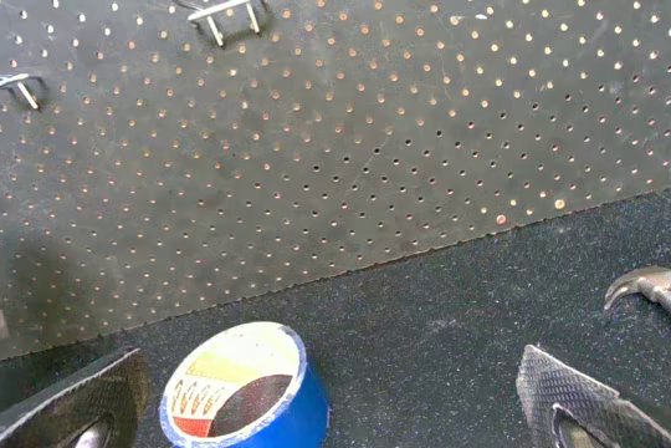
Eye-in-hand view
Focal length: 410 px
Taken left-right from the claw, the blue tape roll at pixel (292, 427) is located 24 mm to the left.
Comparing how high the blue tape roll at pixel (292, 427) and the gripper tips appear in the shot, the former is lower.
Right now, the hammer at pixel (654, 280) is 253 mm from the gripper tips.
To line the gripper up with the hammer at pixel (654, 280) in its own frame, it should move 199 mm to the right and 75 mm down.
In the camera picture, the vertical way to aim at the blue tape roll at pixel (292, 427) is down.
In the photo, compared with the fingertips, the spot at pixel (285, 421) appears lower.
